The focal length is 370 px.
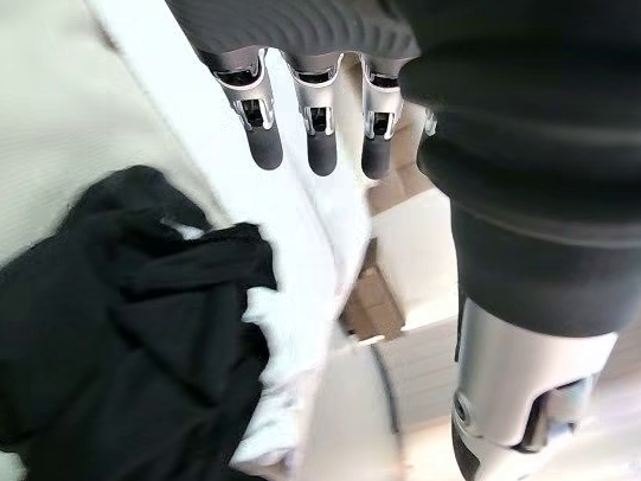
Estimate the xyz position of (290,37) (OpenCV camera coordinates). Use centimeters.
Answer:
(-0.6, -4.2, 7.8)

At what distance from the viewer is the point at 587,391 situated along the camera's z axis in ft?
0.264

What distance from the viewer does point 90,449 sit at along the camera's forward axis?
19.8cm

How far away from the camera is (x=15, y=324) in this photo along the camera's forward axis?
0.204 meters

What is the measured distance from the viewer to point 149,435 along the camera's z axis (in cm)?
21.1

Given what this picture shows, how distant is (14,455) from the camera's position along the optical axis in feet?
0.651

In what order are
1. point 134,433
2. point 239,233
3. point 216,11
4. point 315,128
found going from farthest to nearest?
point 239,233 > point 134,433 > point 315,128 > point 216,11

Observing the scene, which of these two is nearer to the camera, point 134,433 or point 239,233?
point 134,433

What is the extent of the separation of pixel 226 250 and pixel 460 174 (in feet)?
0.932

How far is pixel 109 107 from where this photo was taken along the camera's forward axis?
35.8 centimetres

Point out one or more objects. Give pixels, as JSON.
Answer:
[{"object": "black cloth", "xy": [109, 344]}]

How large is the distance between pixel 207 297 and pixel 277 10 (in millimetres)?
244

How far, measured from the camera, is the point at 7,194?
24.8cm

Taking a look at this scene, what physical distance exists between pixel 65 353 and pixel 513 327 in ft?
0.767

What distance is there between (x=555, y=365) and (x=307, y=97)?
0.375 feet

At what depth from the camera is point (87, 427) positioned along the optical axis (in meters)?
0.201

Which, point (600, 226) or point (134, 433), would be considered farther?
point (134, 433)

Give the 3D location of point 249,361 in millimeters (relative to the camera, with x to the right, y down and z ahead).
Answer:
(-63, 109, 332)
